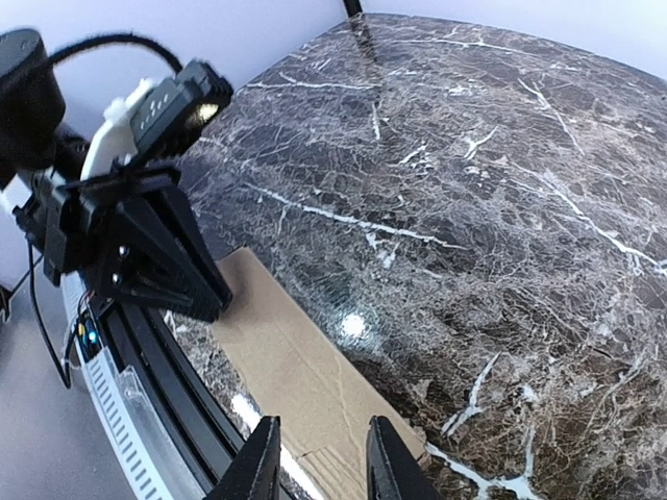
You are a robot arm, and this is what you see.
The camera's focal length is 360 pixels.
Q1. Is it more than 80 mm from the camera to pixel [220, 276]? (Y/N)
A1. Y

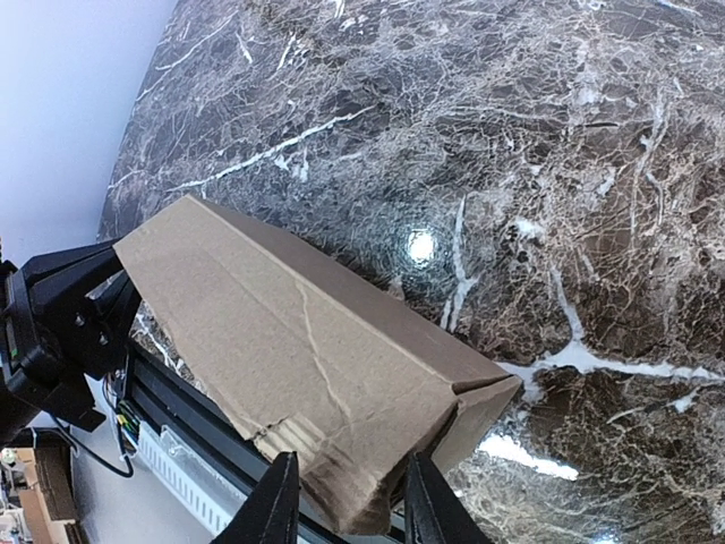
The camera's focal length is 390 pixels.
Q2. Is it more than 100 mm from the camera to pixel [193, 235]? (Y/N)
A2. Y

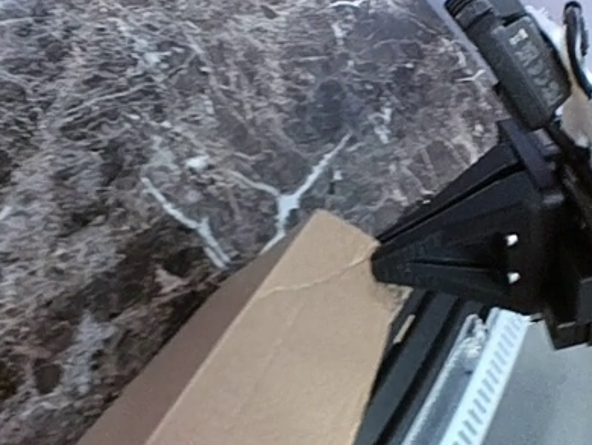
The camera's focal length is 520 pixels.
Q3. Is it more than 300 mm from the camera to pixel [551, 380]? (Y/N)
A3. Y

